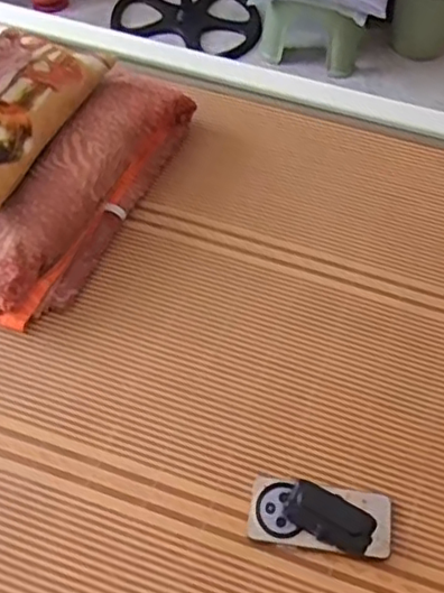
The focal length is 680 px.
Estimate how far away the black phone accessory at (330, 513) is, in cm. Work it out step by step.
Edge pixels: (286, 496), (369, 544)
True size ~ 11.3 cm
Size in the image = sqrt((369 - 286)**2 + (544 - 496)**2) = 96 px
Depth = focal length * true size / size in the image = 680 * 11.3 / 96 = 80.0 cm
